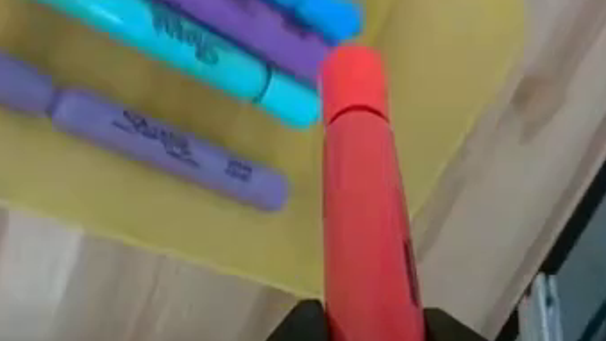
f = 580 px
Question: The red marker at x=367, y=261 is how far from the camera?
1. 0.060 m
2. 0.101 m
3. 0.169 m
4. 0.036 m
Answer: 2

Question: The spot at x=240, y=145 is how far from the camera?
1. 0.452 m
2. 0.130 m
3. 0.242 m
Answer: 3

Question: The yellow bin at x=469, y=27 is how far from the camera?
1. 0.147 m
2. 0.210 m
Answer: 2

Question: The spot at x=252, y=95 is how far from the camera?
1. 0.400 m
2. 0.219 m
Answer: 2

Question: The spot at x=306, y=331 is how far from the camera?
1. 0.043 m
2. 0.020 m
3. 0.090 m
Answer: 3

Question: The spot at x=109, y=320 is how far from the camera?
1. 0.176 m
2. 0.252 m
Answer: 2

